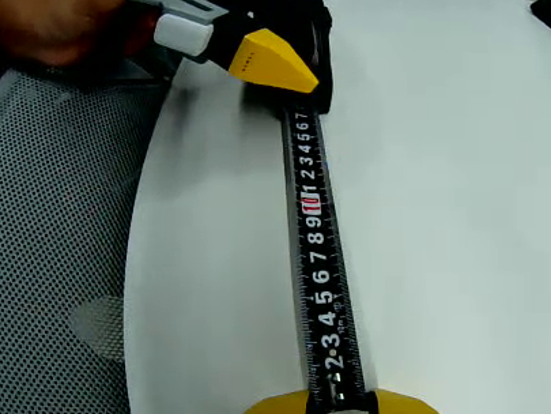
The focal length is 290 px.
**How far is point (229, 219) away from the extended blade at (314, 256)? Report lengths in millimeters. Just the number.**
67

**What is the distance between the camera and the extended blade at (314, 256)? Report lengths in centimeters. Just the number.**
12.6

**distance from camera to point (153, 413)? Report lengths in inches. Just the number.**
5.1

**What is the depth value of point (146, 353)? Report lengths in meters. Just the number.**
0.147

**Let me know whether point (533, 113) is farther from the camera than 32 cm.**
No.

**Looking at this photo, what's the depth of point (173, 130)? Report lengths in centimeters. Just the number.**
22.9

